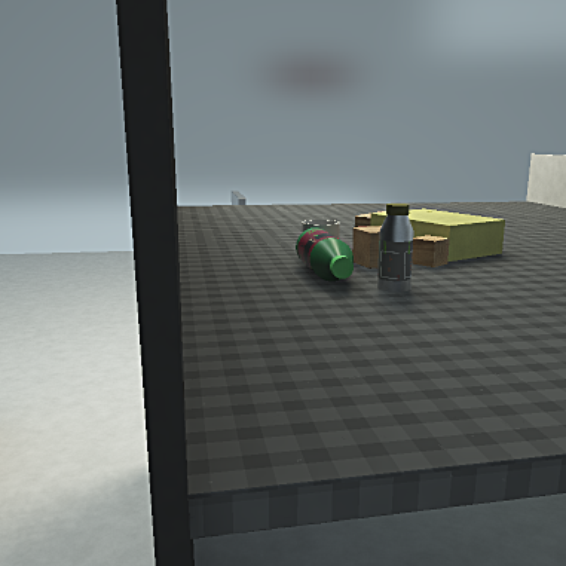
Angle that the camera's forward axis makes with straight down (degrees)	77 degrees
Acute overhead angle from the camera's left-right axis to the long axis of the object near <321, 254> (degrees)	80 degrees
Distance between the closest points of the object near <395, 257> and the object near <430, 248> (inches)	5.6 inches
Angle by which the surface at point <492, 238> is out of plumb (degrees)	0 degrees
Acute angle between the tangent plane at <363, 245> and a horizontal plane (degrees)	90 degrees
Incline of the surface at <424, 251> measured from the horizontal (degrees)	90 degrees
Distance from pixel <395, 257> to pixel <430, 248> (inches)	7.5 inches
